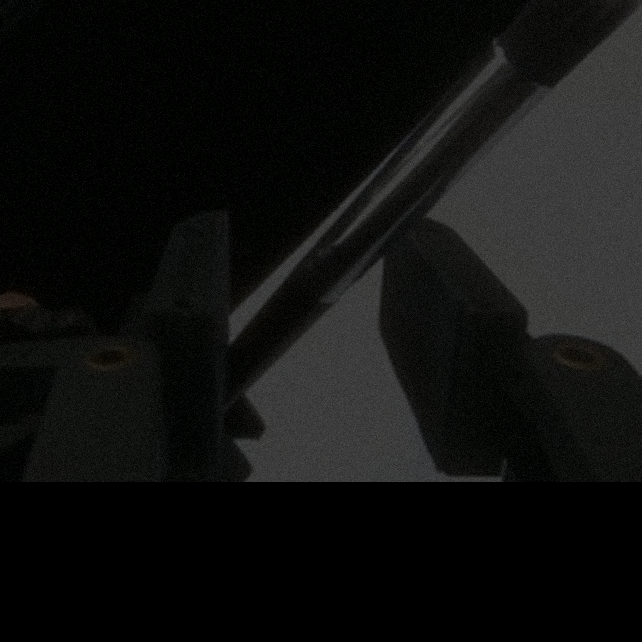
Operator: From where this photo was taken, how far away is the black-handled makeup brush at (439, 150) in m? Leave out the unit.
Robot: 0.076
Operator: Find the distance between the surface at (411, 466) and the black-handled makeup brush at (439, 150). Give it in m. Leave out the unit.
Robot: 0.223
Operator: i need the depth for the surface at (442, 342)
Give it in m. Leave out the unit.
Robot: 0.084
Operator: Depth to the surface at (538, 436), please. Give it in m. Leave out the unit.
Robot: 0.070
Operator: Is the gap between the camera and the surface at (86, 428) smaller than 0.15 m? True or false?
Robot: true
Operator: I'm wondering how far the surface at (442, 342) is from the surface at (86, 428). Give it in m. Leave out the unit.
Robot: 0.047
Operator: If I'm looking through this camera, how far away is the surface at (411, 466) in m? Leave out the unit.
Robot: 0.268
